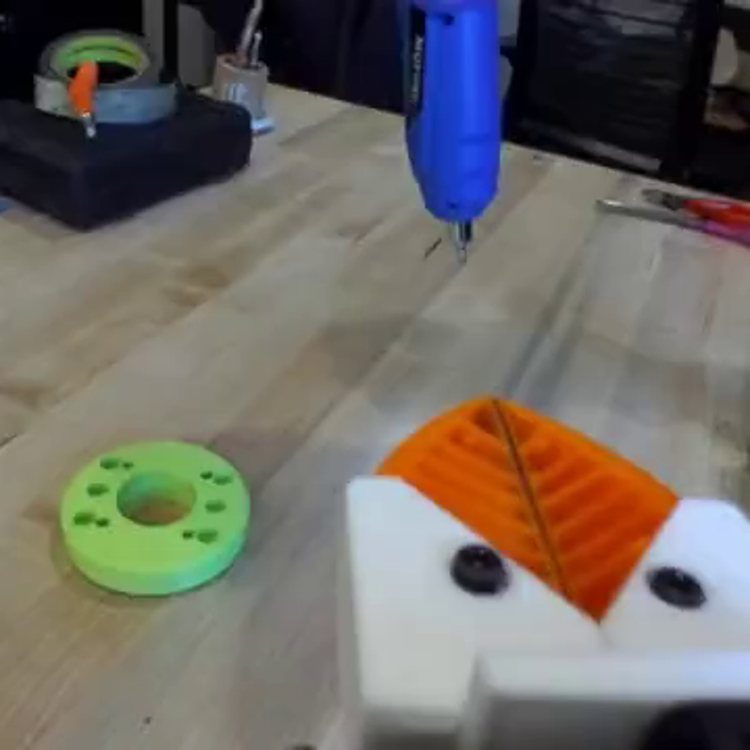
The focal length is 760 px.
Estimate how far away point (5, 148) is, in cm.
63.0
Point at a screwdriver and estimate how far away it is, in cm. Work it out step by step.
Location: (453, 105)
Endpoints: (406, 128), (498, 126)
Apparent size = sqrt((498 - 406)^2 + (128 - 126)^2) = 92 px
True size: about 4.2 cm
Depth = focal length * true size / apparent size = 760 * 4.2 / 92 = 34.7 cm
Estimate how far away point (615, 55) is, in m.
1.635
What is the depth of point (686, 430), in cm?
48.9
